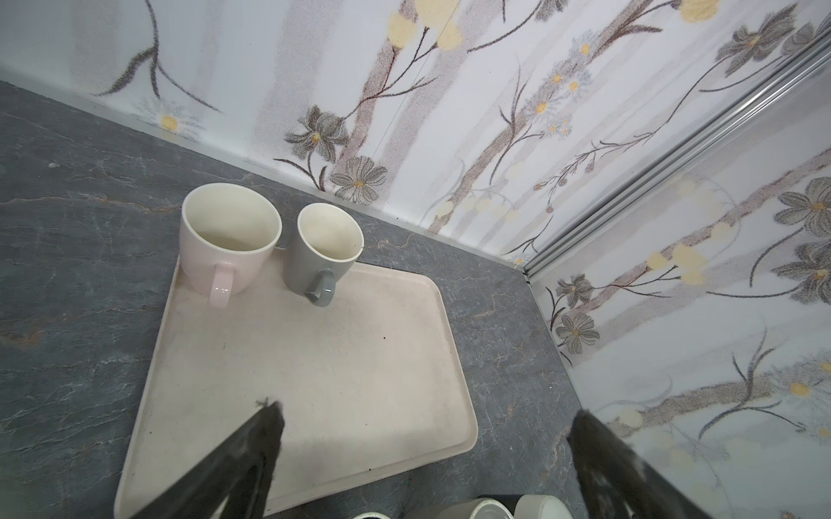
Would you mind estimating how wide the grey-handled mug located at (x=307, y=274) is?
about 0.065 m
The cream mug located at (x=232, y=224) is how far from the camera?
about 0.308 m
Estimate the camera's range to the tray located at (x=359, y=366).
about 0.371 m
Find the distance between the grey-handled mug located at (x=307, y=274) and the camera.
about 0.331 m
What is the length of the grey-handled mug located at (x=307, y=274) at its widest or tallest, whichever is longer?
about 0.112 m
